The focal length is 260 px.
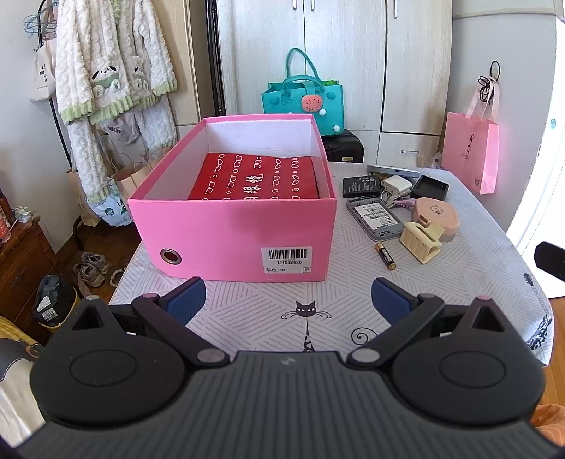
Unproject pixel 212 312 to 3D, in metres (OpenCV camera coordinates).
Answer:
(-0.076, 0.099, 0.258)

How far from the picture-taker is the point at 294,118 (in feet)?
1.51

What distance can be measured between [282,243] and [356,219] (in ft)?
0.55

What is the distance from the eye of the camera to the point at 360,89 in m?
1.04

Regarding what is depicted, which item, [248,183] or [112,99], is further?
[112,99]

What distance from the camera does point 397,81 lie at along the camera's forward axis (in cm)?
100.6

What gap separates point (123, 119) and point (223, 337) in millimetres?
1342

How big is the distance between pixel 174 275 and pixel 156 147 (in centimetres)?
110.0

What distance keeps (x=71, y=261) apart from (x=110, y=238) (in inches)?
12.07

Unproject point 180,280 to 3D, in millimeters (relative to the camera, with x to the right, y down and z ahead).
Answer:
(-126, 75, 291)

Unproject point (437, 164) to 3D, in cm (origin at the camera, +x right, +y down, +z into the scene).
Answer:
(76.2, -26.8, 114.7)

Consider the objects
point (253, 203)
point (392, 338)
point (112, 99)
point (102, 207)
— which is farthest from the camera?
point (102, 207)

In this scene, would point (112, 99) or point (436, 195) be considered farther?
point (112, 99)

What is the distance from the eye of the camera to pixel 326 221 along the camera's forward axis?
0.770ft

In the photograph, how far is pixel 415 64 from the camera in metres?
0.95

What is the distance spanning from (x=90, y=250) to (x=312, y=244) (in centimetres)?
157.7

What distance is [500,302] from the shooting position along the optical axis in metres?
0.23

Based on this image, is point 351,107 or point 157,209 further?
point 351,107

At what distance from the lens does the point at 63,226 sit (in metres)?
1.14

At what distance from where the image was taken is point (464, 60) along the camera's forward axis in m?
0.84

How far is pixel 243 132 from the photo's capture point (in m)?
0.48

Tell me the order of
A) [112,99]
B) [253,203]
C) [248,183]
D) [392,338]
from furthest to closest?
[112,99], [248,183], [253,203], [392,338]

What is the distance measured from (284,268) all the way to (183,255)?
11.0 cm
